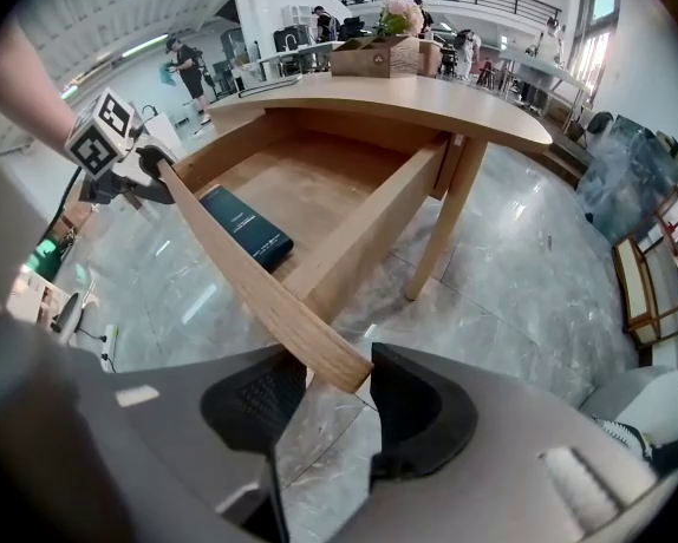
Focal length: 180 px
Q: What is the distance between the camera and the point at (460, 176)?
A: Roughly 20 cm
Q: Which has the lower depth value, the point at (214, 155) or the point at (233, 266)?
A: The point at (233, 266)
Q: I'd like to know the distance between the point at (493, 337) and the point at (259, 105).
A: Roughly 79 cm
Q: Which is closer to where the photo was taken from, the point at (493, 337) or the point at (259, 105)?
A: The point at (259, 105)
Q: Would you say the point at (196, 294) sits under 110 cm away from the camera? True or false?
A: True
Q: Is the camera more than 4.8 cm away from the point at (390, 183)? True or false?
A: True
Q: How far from the point at (196, 294) is the point at (460, 176)?
A: Roughly 81 cm
